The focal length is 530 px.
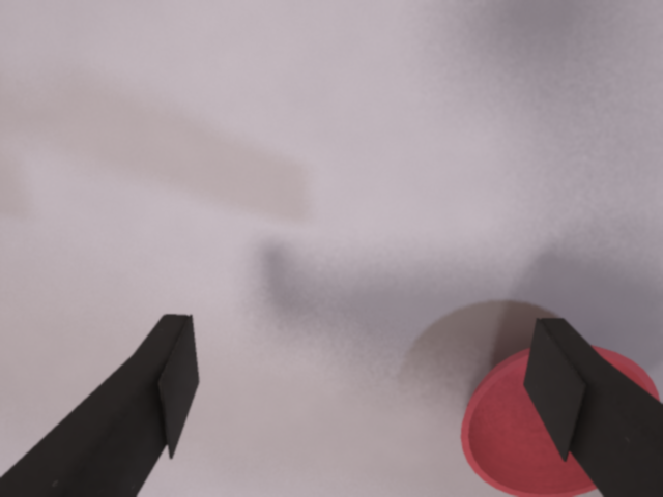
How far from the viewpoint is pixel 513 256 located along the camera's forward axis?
0.20m

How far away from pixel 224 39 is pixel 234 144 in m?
0.03

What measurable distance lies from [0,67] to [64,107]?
0.02 m

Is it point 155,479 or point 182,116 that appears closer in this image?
point 182,116

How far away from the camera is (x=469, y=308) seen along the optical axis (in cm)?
20.9

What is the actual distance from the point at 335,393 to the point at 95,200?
12.4cm

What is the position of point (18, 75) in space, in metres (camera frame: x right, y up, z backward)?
(-0.104, 0.058, -0.175)

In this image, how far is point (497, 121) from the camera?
18.0cm

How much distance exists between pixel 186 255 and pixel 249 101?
0.06m

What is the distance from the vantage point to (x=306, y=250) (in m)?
0.20

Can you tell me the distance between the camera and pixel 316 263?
0.20 m

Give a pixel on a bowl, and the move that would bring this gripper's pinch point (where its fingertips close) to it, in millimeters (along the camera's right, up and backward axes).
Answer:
(520, 435), offset (74, -55, -93)

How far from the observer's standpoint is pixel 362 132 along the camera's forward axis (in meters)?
0.18

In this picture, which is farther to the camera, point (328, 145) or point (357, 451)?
point (357, 451)

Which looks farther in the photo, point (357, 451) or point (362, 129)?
point (357, 451)

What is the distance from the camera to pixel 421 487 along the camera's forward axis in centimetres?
24.8

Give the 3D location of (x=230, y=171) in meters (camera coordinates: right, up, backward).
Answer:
(-0.036, 0.028, -0.188)

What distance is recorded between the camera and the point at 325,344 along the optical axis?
0.22 metres
